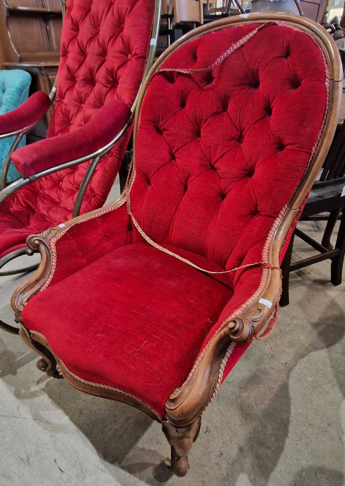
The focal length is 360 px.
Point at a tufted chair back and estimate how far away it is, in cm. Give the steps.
Position in the image: (228, 138)
Opposite edges: (179, 245), (280, 24)
Span in pixels = √((280 - 179)² + (245 - 24)²) = 243 px
Physical span ≈ 72.0 cm
Depth = focal length × physical span / span in pixels = 360 × 72.0 / 243 = 106.7 cm
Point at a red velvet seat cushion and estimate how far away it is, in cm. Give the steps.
Position in the image: (131, 320)
Opposite edges: (30, 329), (221, 308)
Span in pixels = √((221 - 30)² + (329 - 308)²) = 192 px
Physical span ≈ 50.3 cm
Depth = focal length × physical span / span in pixels = 360 × 50.3 / 192 = 94.3 cm
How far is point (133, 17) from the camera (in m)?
1.32
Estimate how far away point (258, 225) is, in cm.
100.7
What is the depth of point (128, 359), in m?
0.85
